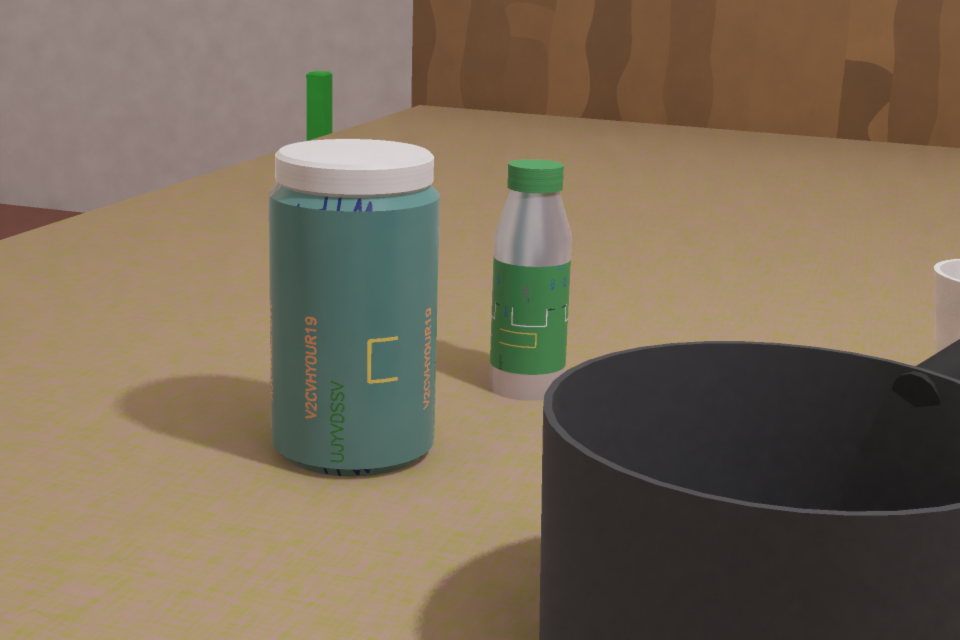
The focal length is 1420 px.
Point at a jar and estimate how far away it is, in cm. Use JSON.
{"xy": [353, 305], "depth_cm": 64.1}
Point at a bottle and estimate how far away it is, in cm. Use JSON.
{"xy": [530, 283], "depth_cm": 76.1}
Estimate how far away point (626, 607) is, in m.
0.448
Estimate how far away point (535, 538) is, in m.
0.611
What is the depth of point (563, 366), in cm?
78.8
